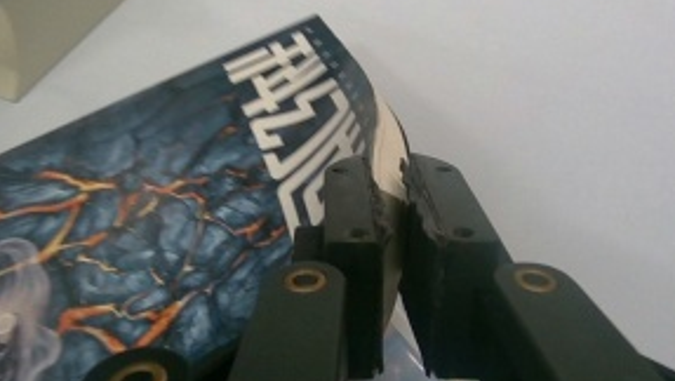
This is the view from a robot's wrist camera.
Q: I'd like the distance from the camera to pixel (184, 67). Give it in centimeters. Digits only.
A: 28.3
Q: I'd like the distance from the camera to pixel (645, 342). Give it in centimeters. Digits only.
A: 17.8
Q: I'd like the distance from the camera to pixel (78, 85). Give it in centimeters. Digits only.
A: 28.3
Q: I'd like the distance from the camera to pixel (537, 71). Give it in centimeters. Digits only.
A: 25.3
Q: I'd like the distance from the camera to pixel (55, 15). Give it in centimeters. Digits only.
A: 28.3
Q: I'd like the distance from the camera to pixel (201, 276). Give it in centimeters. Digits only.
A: 18.9
